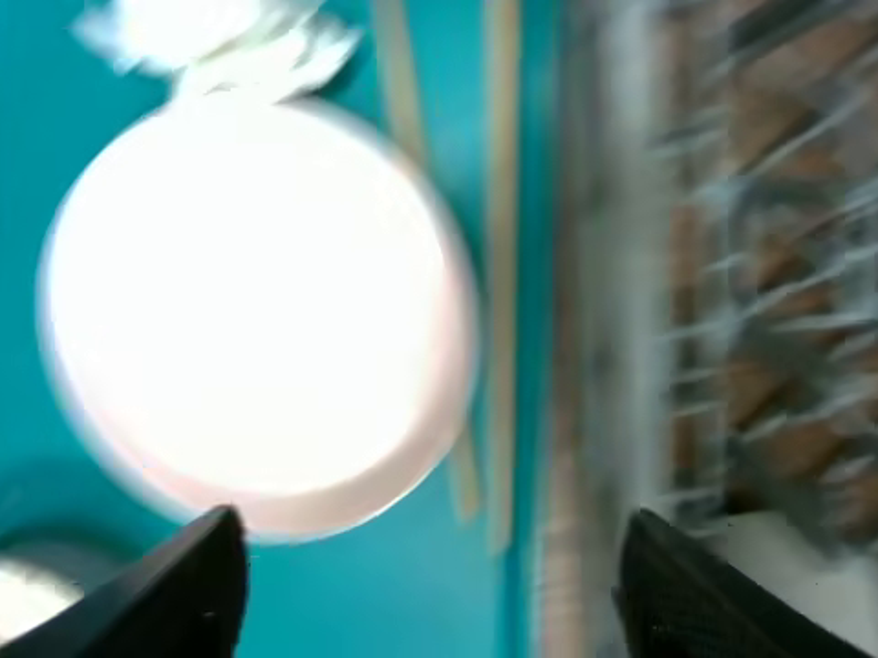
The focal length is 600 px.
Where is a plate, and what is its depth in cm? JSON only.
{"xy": [255, 320], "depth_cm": 26.3}
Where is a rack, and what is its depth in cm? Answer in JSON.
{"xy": [774, 275], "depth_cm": 22.8}
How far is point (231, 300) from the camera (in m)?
0.262
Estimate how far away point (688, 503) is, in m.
0.250
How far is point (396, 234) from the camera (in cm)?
23.2
